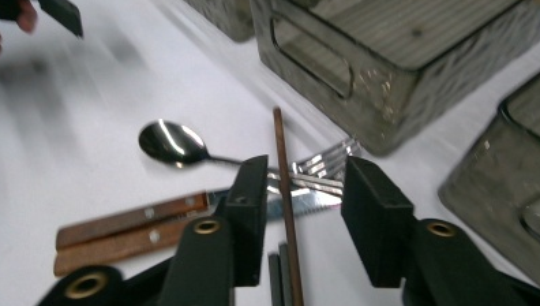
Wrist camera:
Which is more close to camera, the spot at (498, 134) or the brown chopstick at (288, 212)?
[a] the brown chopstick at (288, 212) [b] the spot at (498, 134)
b
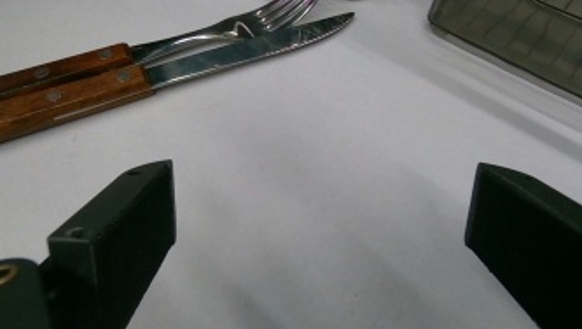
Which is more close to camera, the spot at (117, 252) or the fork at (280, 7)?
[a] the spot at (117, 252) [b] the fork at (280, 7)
a
